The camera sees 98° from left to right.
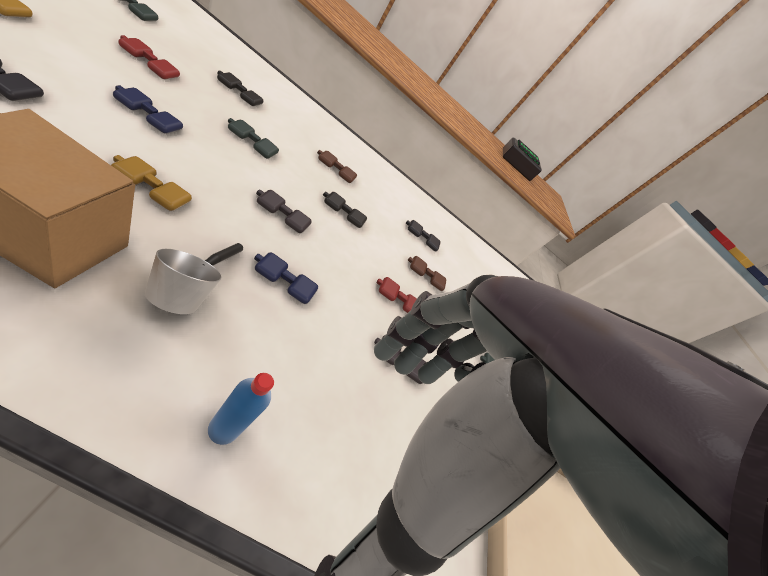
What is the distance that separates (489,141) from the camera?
120.34 inches

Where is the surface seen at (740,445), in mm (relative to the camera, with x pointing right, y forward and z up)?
(49, 46, -22)

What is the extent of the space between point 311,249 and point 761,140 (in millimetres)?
5127

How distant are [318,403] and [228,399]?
242 mm

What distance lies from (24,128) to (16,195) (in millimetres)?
136

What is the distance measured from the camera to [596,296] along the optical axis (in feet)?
12.586

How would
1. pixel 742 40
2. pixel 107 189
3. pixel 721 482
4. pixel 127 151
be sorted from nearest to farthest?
pixel 721 482, pixel 107 189, pixel 127 151, pixel 742 40

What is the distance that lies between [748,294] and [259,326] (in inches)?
187.25

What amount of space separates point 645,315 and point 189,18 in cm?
469.5

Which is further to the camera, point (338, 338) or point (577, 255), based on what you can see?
point (577, 255)

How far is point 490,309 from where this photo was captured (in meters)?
0.105

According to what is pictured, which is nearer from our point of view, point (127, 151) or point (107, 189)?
point (107, 189)

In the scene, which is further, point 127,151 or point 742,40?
point 742,40

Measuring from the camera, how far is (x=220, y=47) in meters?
1.283

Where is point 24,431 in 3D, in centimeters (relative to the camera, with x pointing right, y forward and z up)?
(-46.6, 43.5, -18.6)

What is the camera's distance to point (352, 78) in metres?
2.640

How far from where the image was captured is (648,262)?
11.335 ft

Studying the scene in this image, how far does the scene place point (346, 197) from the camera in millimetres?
1181

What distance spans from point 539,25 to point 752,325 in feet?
13.060

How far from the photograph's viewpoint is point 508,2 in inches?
129.01

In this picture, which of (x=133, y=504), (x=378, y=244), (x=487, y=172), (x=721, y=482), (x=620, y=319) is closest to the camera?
(x=721, y=482)

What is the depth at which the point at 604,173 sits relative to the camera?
3.921 meters

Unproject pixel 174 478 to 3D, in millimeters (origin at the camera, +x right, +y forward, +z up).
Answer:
(-307, 491, -279)
